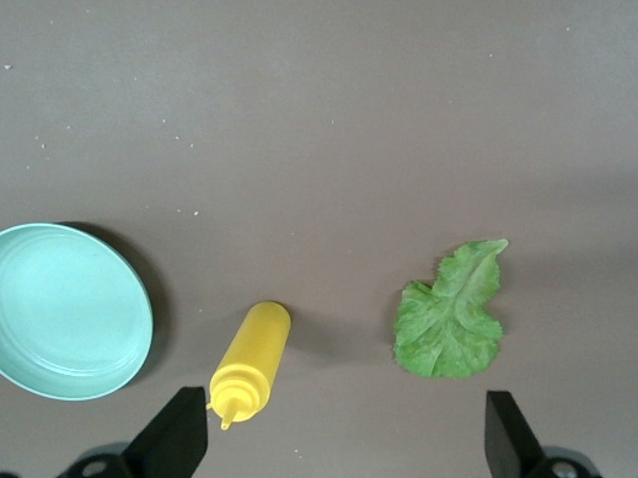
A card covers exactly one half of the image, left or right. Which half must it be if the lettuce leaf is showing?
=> left
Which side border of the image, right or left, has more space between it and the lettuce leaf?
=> left
